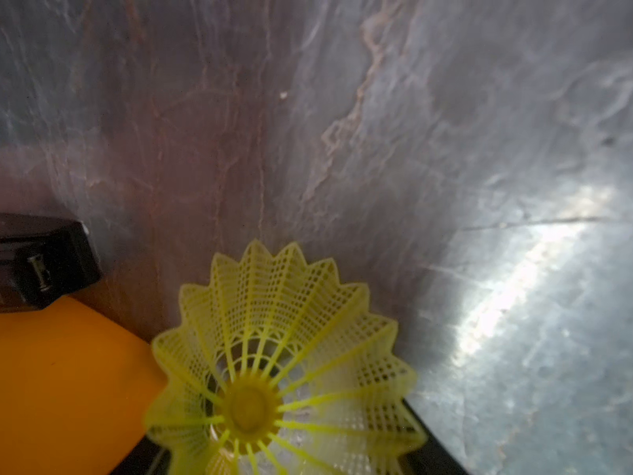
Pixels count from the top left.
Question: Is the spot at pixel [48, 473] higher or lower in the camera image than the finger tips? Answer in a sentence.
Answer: In the camera image, the spot at pixel [48, 473] appears lower than the finger tips.

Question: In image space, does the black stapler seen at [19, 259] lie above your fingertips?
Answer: Yes.

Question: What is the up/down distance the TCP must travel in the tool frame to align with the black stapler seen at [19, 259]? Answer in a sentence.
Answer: To bring the jaws onto the black stapler seen at [19, 259] vertically in the wrist view, the gripper should travel 0.033m up.

